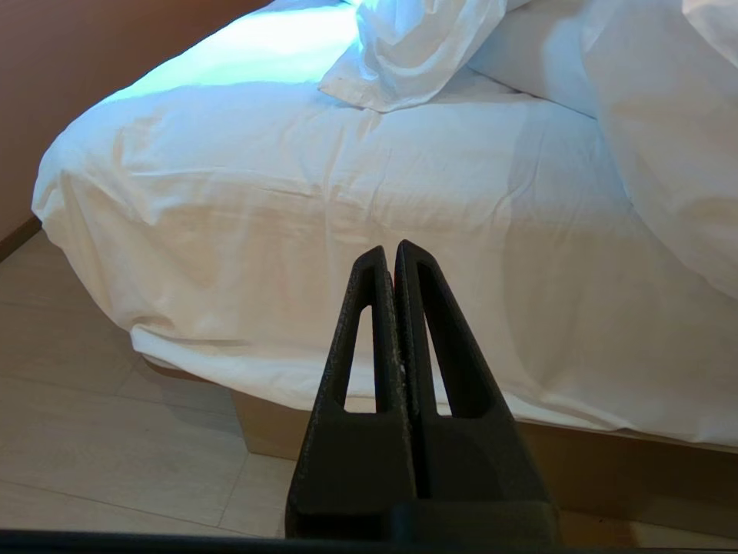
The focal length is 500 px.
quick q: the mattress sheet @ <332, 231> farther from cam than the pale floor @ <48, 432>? Nope
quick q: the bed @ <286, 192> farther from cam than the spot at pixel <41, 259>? Nope
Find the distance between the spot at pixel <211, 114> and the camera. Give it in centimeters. 53.4 centimeters
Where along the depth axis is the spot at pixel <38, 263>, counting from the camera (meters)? 1.284 meters
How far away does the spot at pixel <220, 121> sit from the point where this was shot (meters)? 0.524 meters
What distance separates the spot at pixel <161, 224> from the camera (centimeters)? 51.9 centimeters
